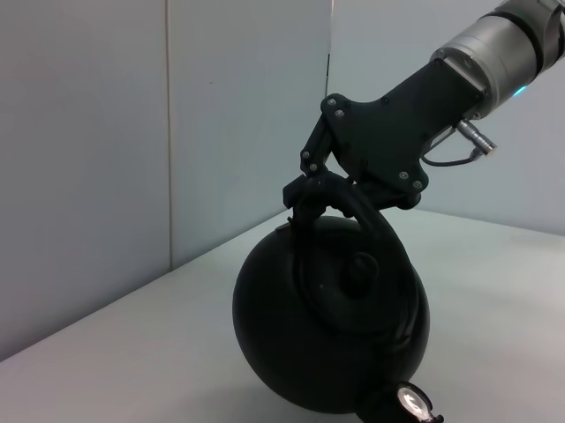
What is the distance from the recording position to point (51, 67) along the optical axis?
438mm

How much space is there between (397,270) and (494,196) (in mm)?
595

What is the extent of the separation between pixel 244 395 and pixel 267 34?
0.479m

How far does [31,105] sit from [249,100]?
32.4cm

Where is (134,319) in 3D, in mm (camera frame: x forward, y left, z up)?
(521, 137, -102)

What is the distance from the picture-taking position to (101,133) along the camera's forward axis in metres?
0.496

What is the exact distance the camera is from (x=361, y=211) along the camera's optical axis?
1.013ft

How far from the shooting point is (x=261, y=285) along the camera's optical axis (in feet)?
1.069

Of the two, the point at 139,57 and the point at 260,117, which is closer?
the point at 139,57

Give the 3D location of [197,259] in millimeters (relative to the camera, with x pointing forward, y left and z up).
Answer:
(662, 97, -57)

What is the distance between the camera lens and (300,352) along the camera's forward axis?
30.7cm

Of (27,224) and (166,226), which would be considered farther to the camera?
(166,226)

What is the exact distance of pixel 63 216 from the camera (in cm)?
47.9

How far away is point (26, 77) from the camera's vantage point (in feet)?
1.379

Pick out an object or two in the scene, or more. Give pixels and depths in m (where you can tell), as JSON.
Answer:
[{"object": "hoop", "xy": [362, 221]}, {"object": "small knobbed lid", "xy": [361, 274], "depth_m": 0.306}]

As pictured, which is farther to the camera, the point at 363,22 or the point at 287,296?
the point at 363,22

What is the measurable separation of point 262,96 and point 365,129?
0.431 meters

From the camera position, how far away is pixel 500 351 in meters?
0.491
